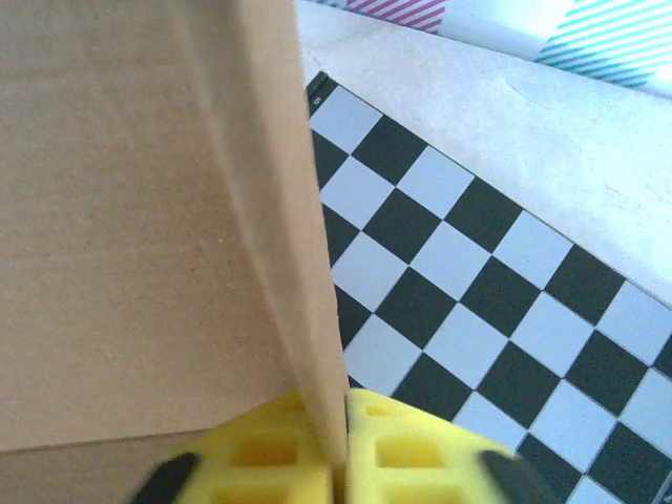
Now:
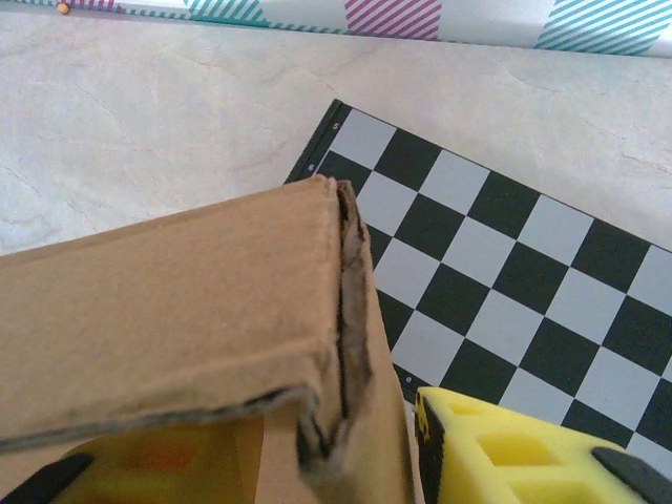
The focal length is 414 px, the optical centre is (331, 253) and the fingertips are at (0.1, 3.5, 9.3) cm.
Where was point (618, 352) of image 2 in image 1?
[579, 387]
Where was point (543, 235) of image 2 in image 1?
[519, 253]
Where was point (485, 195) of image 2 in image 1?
[466, 202]
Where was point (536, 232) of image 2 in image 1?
[512, 249]
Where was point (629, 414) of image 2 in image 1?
[580, 455]
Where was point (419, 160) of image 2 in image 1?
[401, 152]
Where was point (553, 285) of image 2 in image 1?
[523, 307]
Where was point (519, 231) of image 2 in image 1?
[495, 245]
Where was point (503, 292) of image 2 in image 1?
[470, 307]
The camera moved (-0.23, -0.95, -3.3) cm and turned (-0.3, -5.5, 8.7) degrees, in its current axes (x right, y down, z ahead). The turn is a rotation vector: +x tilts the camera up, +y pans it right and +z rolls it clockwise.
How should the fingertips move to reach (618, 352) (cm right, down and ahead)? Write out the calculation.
Same point in image 1: (579, 387)
Lens distortion: small
Without the rotation = (579, 387) rotated by (0.3, 5.5, -8.7) degrees = (655, 349)
Shift in x = 655 - 618 = 37 px
Pixels from centre = 655 - 331 = 324 px
Depth = (focal length × move right - pixels from centre × move ahead) / shift = (414 × (-0.23) - 324 × (-3.3)) / 37 = (-95.22 - (-1069.2)) / 37 = 973.98 / 37 = 26.3 cm
Right of the camera ≈ 18.5 cm
Down from the camera ≈ 6.4 cm
Offset = (right, down, depth) - fingertips = (18.5, 6.4, 26.3) - (0.1, 3.5, 9.3) = (18.4, 2.9, 17.0) cm
Between the fingers? no
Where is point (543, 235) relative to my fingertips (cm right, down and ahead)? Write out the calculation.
Same point in image 1: (519, 253)
Lens distortion: small
Without the rotation = (519, 253) rotated by (0.3, 5.5, -8.7) degrees = (567, 218)
Shift in x = 567 - 543 = 24 px
Pixels from centre = 567 - 331 = 236 px
Depth = (focal length × move right - pixels from centre × move ahead) / shift = (414 × (-0.23) - 236 × (-3.3)) / 24 = (-95.22 - (-778.8)) / 24 = 683.58 / 24 = 28.5 cm
Right of the camera = (x - centre x) × depth / focal length = (543 - 331) × 28.5 / 414 = 14.6 cm
Down from the camera = (y - centre y) × depth / focal length = (235 - 253) × 28.5 / 414 = -1.2 cm
Offset = (right, down, depth) - fingertips = (14.6, -1.2, 28.5) - (0.1, 3.5, 9.3) = (14.5, -4.7, 19.2) cm
Between the fingers? no
